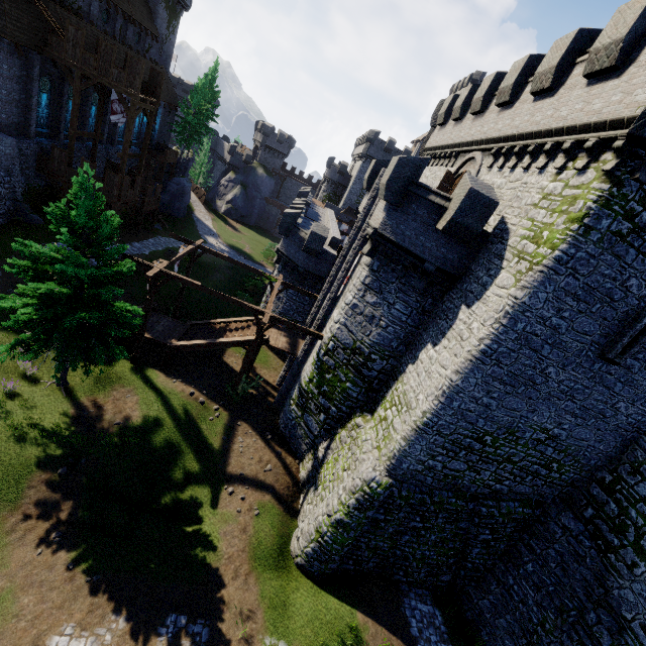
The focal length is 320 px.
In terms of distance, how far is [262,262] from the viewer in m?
48.7

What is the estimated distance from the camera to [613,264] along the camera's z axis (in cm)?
977

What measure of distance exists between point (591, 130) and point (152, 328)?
23.2 metres

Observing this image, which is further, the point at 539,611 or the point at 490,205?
the point at 539,611

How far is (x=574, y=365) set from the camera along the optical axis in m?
11.4

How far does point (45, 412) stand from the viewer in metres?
15.3

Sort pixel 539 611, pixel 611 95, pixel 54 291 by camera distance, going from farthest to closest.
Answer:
1. pixel 539 611
2. pixel 54 291
3. pixel 611 95

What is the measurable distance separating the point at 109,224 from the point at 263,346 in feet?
58.2

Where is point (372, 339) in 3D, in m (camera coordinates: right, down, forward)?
(2.49, 0.83, 16.11)

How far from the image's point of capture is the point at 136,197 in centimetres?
2898

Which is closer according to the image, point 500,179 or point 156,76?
point 500,179

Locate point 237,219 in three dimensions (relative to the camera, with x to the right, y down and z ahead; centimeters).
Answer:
(-1636, -1985, 6197)

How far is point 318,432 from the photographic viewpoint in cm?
1872

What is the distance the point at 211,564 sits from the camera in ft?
43.4

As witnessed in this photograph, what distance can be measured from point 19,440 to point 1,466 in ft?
3.86

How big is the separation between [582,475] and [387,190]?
14.9 meters

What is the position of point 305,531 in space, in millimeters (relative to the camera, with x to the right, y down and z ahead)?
(-801, 9448, 14641)

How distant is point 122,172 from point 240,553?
27658mm

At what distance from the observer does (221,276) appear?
37469 millimetres

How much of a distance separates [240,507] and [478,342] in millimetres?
13074

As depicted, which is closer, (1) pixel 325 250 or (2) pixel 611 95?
(2) pixel 611 95

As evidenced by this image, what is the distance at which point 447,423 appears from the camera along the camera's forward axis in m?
12.5

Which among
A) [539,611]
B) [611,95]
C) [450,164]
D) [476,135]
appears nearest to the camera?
[611,95]
